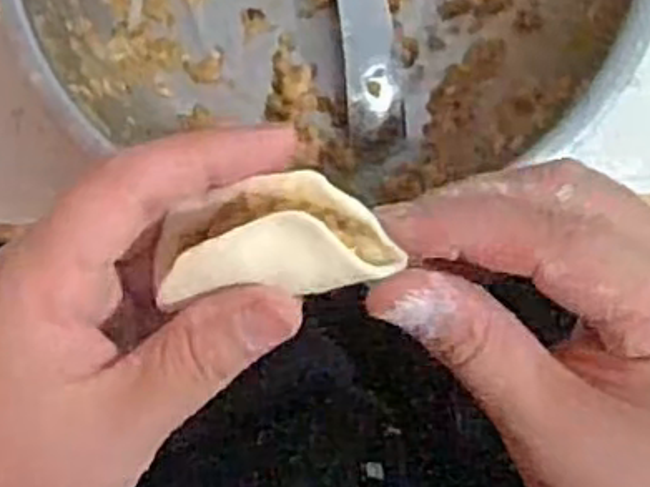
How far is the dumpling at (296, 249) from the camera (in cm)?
24.4
